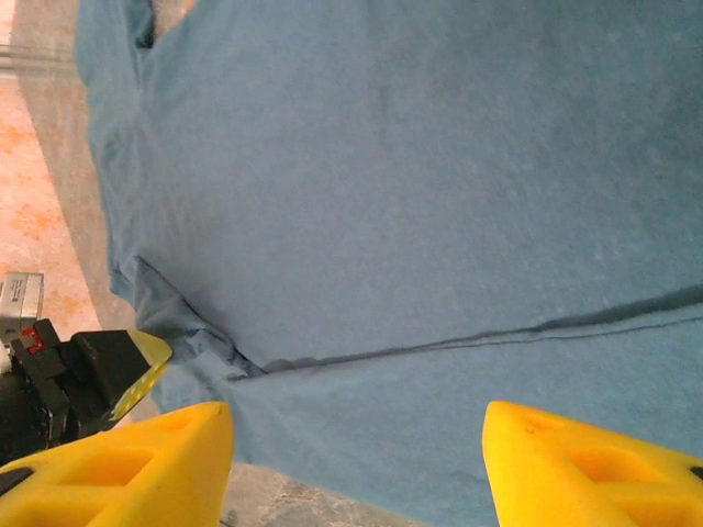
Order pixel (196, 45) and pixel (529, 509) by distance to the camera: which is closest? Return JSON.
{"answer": "pixel (529, 509)"}
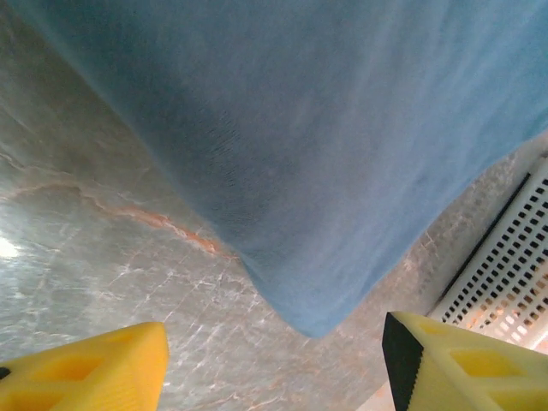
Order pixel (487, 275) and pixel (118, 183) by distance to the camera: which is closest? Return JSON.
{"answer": "pixel (118, 183)"}
